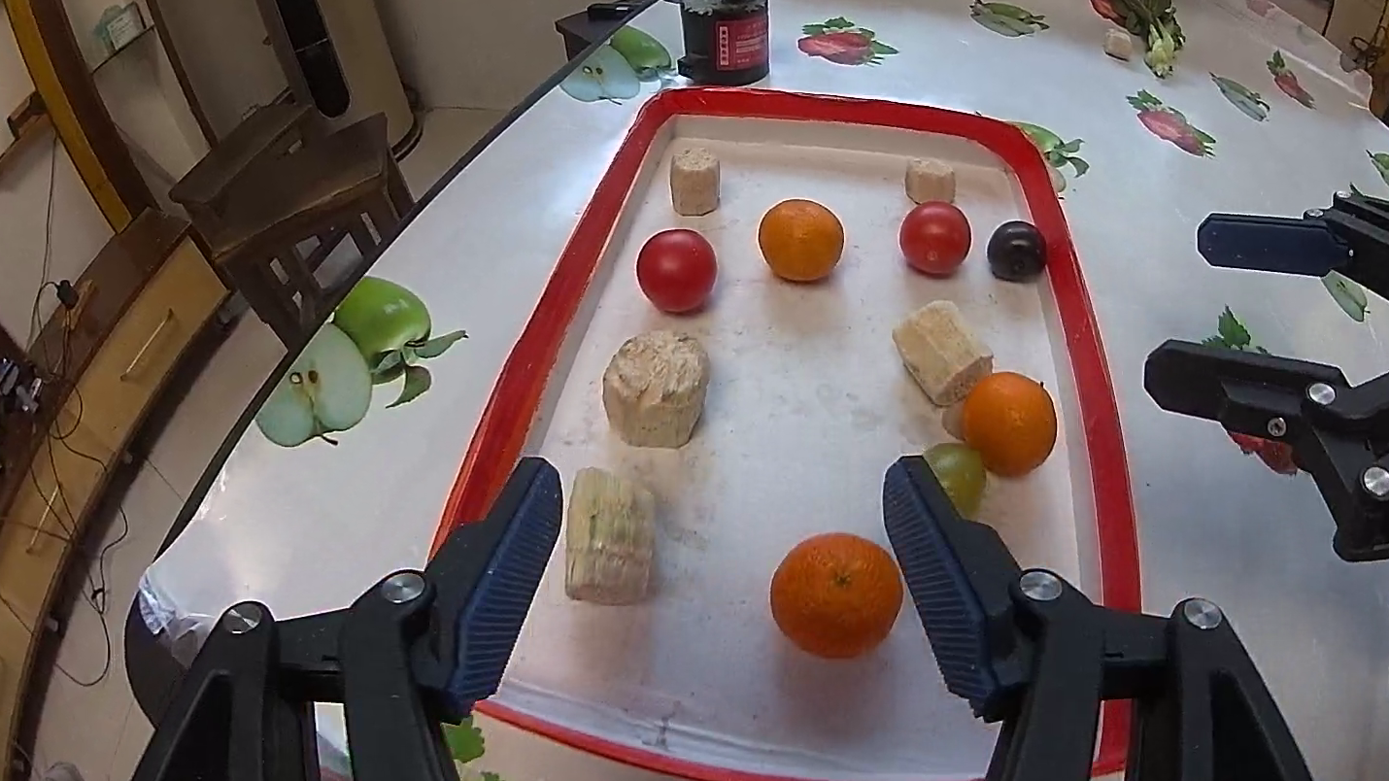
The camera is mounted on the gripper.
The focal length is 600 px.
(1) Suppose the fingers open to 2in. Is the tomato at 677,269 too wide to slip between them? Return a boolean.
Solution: False
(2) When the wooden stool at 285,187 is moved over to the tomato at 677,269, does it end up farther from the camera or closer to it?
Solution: Closer
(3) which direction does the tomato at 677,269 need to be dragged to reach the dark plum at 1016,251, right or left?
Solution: Right
